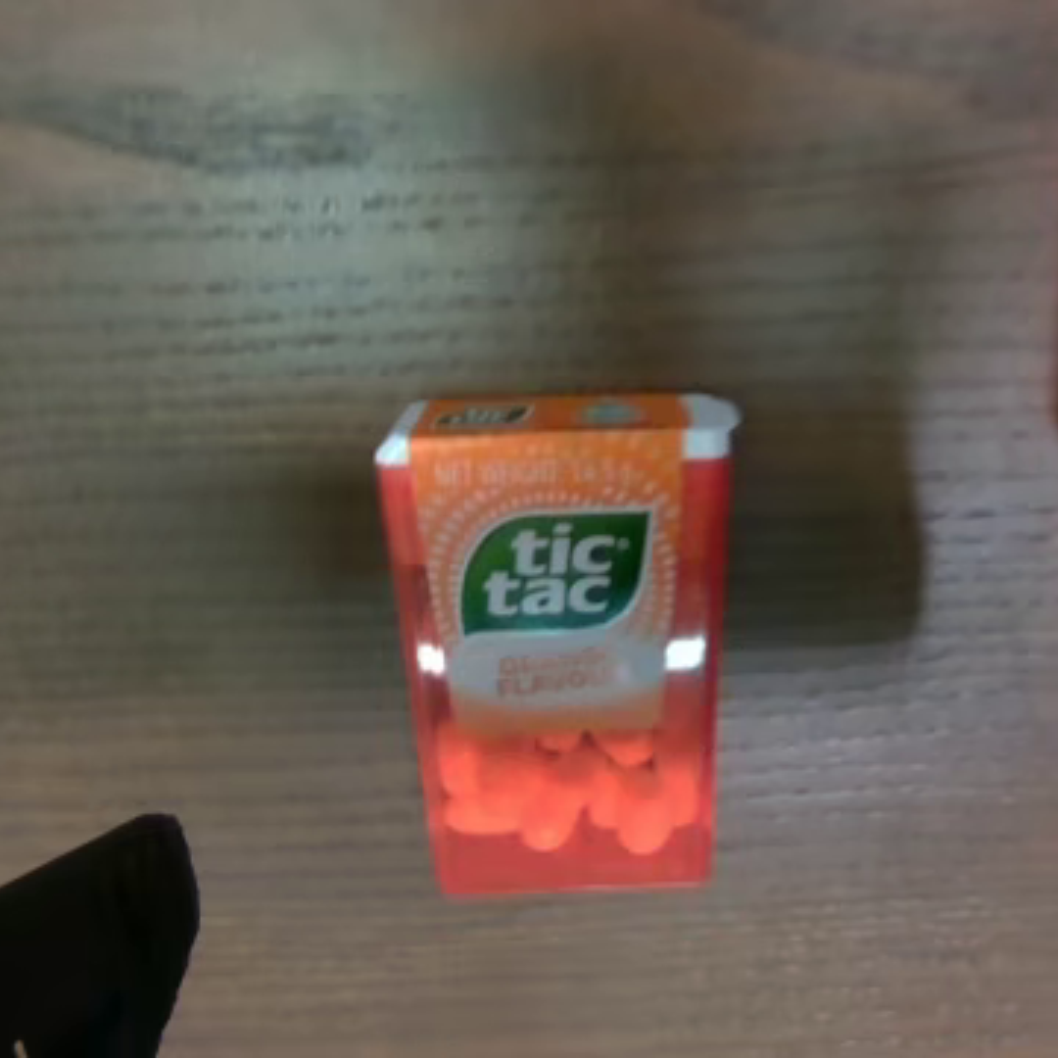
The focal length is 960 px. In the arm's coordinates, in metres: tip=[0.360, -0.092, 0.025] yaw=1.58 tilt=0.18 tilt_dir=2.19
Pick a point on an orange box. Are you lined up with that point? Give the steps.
Orange box: at (565, 653)
Where the gripper would land: (619, 766)
Gap right in the picture: about -0.006 m
Gap up in the picture: about 0.017 m
Picture right, in the arm's axes = (cos(yaw), sin(yaw)) = (cos(1.58), sin(1.58)) = (-0.009, 1.000)
Picture up, in the arm's axes = (-sin(yaw), cos(yaw)) = (-1.000, -0.009)
Move = gap right * picture right + gap up * picture up = -0.006 * (-0.009, 1.000) + 0.017 * (-1.000, -0.009) = (-0.017, -0.006) m
Target = tip + move = (0.360, -0.092) + (-0.017, -0.006) = (0.343, -0.098) m
Distance to move = sqrt((-0.017)^2 + (-0.006)^2) = 0.018 m
Lined up (within 0.02 m)? 0.018 < 0.02, so yes
